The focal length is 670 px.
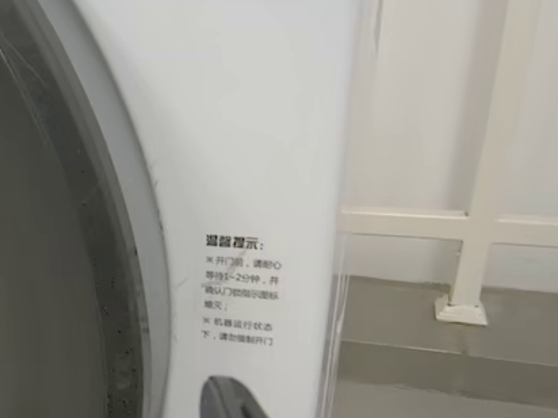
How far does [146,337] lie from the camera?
263 mm

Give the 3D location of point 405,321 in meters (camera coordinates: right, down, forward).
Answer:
(0.209, 0.196, 1.251)

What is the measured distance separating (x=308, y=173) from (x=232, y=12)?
0.206 ft

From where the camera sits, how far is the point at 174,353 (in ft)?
0.97

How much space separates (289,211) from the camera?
272mm

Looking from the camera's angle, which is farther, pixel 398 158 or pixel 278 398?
pixel 398 158

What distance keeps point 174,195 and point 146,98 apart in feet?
0.13

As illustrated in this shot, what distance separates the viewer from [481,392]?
116.9 cm

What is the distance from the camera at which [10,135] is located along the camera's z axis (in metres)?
0.25

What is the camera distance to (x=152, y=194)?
0.919ft

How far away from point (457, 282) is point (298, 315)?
101.1 cm

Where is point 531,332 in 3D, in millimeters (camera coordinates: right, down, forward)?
(398, 209, 1253)

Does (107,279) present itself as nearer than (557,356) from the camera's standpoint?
Yes

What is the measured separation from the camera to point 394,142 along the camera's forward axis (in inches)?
49.88

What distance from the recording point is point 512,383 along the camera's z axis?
3.810ft

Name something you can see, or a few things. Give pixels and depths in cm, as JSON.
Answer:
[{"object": "door", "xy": [50, 249], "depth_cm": 25.7}]

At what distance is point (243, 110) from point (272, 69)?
17 mm
